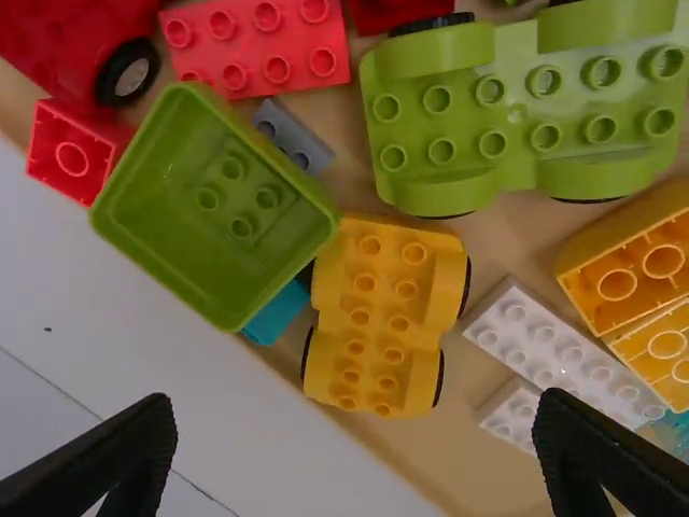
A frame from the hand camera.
Depth aside, aligning with the hollow green block at column 206, row 205 needs a move of 55 millimetres left and 23 millimetres up.
The arm's lateral step to align the jaws with the grey brick at column 293, row 135 is 24 millimetres left.
The hollow green block at column 206, row 205 lies ahead of the gripper tips, along the gripper axis, by 79 millimetres.
Seen from the hand camera, aiming at the grey brick at column 293, row 135 calls for a shift up.
